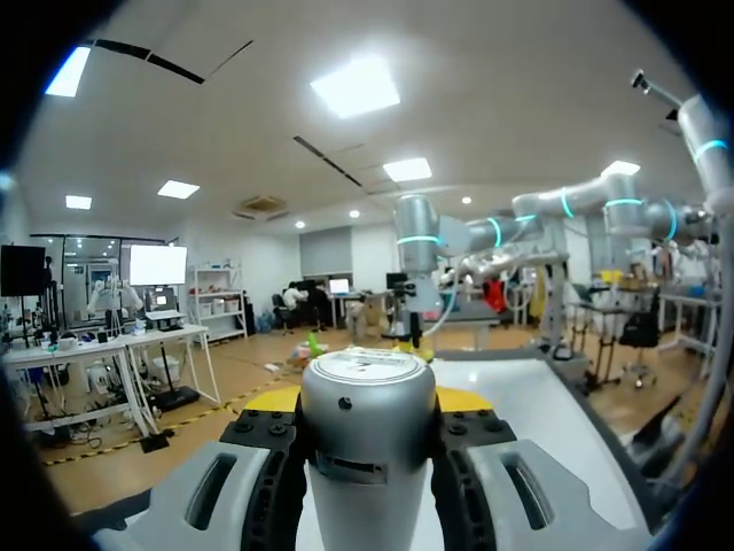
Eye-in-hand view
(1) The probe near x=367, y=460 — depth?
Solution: 0.07 meters
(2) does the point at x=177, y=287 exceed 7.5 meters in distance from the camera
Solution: No
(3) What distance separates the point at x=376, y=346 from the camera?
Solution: 3.62 meters
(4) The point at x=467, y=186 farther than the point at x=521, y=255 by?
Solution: 2.19 meters
